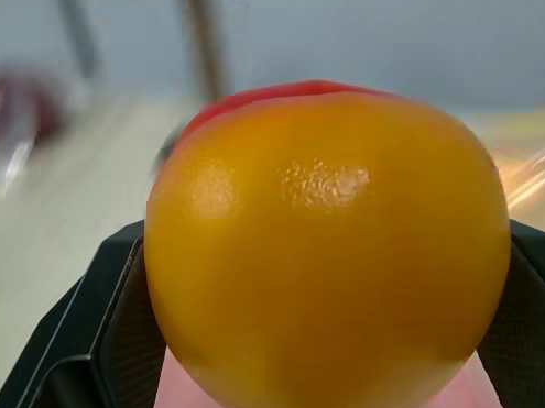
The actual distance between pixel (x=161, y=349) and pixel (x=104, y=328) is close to 1.8 cm.
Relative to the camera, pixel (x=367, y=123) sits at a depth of 6.5 cm.
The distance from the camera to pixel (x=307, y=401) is 6.6 cm.
